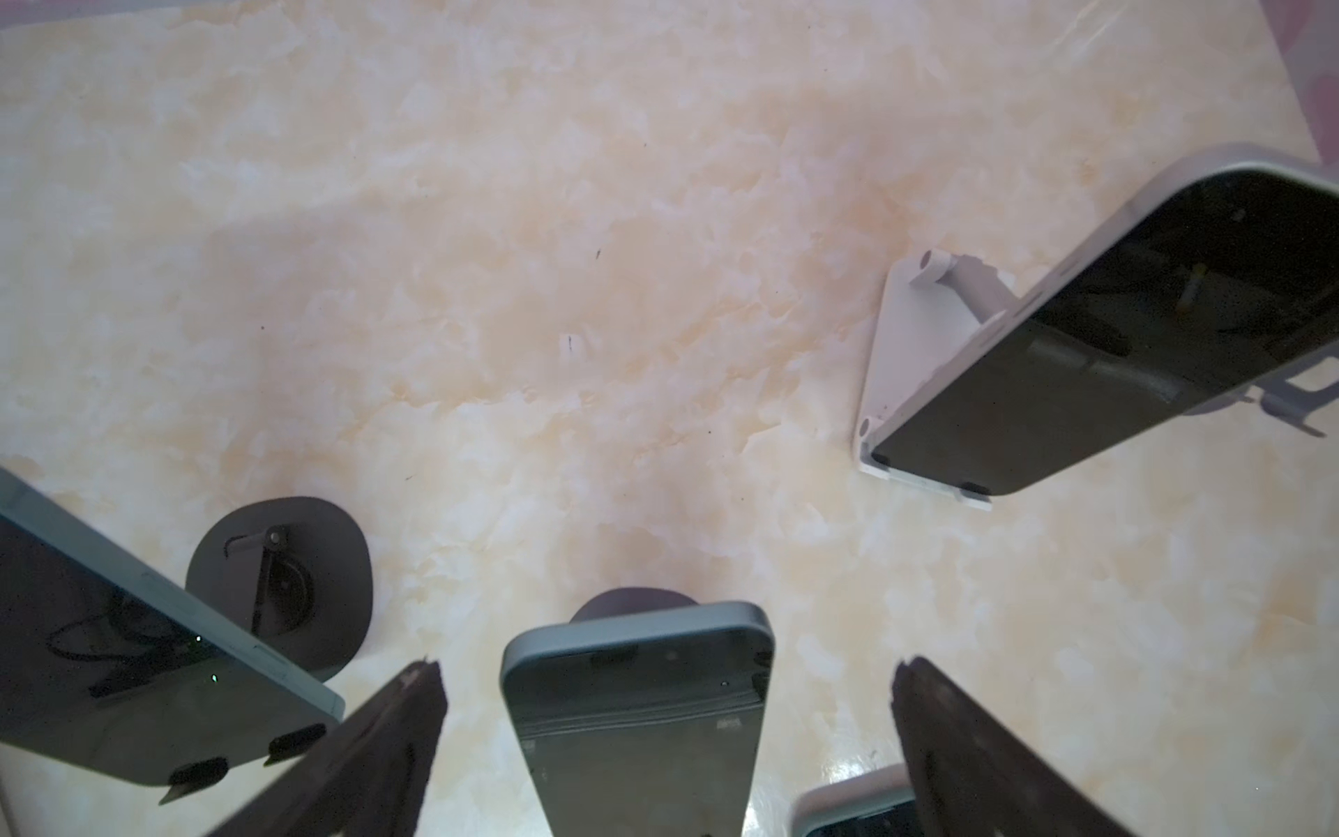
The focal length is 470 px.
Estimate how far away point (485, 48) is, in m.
0.261
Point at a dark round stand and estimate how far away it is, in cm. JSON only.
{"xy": [281, 565], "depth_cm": 21.1}
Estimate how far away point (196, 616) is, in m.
0.134
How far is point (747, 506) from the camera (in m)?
0.235
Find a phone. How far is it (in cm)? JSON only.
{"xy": [634, 699], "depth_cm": 12.2}
